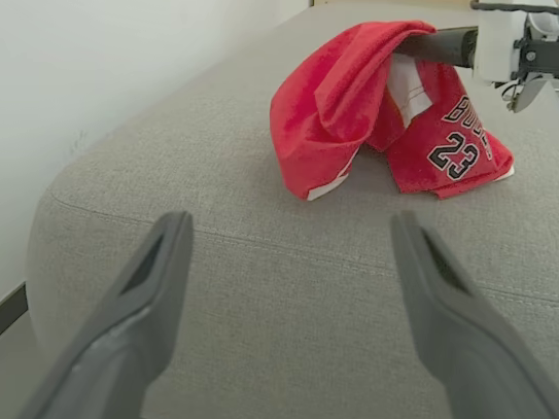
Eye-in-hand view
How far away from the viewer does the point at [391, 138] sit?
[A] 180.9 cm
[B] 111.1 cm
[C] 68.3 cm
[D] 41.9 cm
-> [D]
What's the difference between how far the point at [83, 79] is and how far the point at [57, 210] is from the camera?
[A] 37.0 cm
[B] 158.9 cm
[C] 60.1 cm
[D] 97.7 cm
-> [A]
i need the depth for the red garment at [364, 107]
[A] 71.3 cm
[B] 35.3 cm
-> [B]
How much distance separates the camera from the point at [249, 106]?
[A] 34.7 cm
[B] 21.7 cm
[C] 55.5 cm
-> [C]
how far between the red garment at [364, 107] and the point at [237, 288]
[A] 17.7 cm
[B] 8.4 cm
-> [A]
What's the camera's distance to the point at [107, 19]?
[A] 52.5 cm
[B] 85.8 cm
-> [B]
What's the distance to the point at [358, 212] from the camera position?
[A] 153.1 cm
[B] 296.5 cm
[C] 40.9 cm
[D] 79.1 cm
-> [C]
